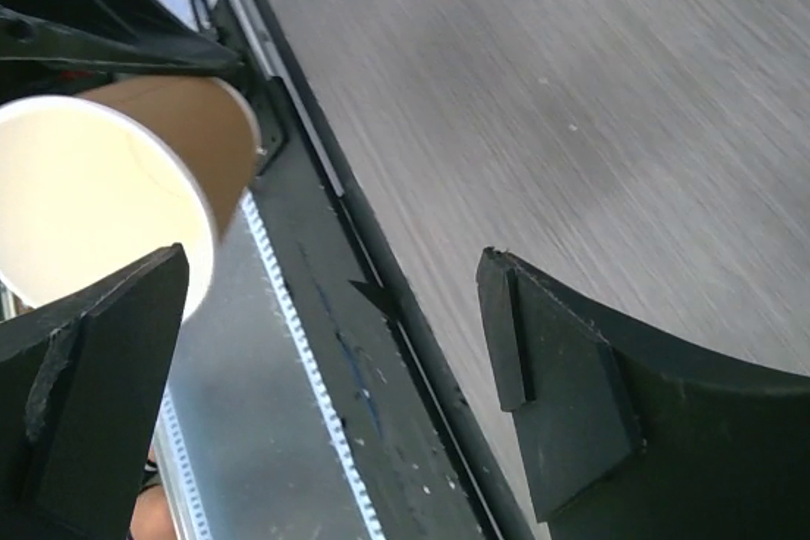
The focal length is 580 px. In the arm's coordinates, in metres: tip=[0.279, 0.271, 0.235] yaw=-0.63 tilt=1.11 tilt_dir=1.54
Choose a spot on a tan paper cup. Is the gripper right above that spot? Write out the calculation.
Tan paper cup: pixel (75, 185)
Spot straight below the gripper: (661, 218)
Gap right in the picture: about -0.110 m
Gap up in the picture: about 0.016 m
Picture right, in the arm's axes = (cos(yaw), sin(yaw)) = (cos(-0.63), sin(-0.63)) = (0.808, -0.589)
Picture up, in the arm's axes = (-sin(yaw), cos(yaw)) = (0.589, 0.808)
Move = gap right * picture right + gap up * picture up = -0.110 * (0.808, -0.589) + 0.016 * (0.589, 0.808) = (-0.079, 0.078) m
Target = tip + move = (0.279, 0.271) + (-0.079, 0.078) = (0.200, 0.349) m
Distance to move = sqrt((-0.079)^2 + 0.078^2) = 0.111 m
Lined up (within 0.02 m)? 0.111 >= 0.02, so no
